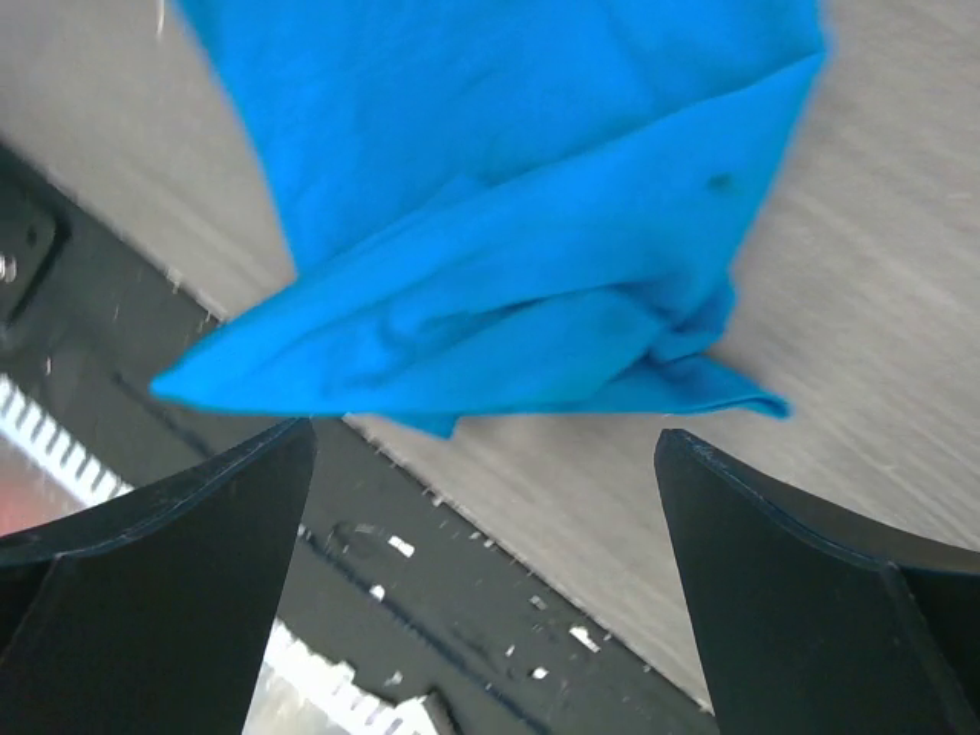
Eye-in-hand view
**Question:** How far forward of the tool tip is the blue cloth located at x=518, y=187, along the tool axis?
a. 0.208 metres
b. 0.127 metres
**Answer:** b. 0.127 metres

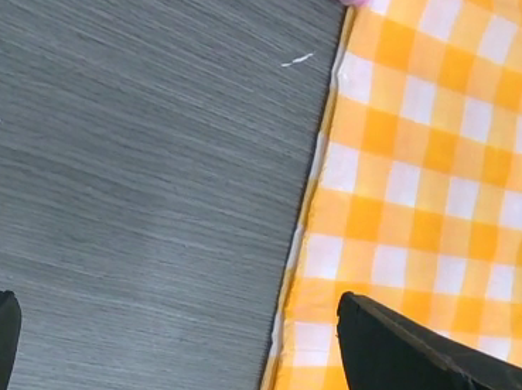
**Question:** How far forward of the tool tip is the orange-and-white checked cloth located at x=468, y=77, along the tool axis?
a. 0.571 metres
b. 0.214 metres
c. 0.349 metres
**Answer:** b. 0.214 metres

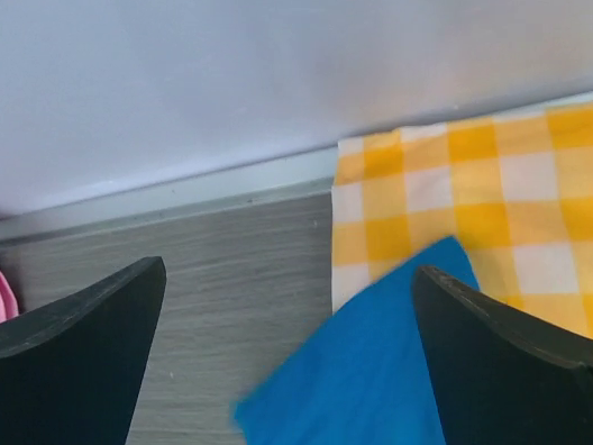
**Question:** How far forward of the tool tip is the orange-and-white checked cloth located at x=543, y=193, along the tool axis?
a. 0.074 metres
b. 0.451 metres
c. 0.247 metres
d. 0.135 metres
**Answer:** a. 0.074 metres

